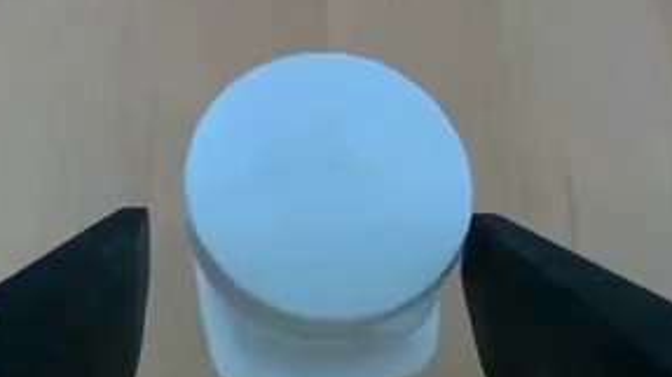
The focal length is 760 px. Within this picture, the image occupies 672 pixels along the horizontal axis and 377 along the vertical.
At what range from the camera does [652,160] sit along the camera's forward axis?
206mm

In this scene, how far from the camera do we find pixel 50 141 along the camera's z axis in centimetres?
18.5

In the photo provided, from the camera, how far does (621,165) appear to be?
20.4 cm

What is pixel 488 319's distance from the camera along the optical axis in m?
0.10

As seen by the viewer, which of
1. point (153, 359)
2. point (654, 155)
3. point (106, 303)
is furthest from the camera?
point (654, 155)

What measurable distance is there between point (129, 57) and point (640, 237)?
137 millimetres

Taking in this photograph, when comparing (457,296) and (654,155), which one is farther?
(654,155)

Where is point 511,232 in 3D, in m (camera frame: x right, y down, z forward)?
(0.021, 0.005, 0.099)

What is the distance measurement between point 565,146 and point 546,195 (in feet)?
0.05

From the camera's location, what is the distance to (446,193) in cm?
10.4

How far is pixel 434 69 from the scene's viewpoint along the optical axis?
0.680ft

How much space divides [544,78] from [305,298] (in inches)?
5.32

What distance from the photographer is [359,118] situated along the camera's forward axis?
0.350ft

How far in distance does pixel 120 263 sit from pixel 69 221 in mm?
102

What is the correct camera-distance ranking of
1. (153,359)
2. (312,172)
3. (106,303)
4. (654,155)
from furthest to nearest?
(654,155)
(153,359)
(312,172)
(106,303)

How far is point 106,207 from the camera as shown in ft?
0.59

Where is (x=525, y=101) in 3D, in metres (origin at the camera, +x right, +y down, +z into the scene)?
(0.049, -0.023, 0.207)

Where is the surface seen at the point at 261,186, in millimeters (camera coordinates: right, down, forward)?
(-10, 0, 102)

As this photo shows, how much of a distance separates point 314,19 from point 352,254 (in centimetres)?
12.1

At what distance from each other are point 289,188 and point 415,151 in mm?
18

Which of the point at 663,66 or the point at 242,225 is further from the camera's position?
the point at 663,66

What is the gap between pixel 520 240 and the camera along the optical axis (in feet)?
0.31

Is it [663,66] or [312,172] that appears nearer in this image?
[312,172]
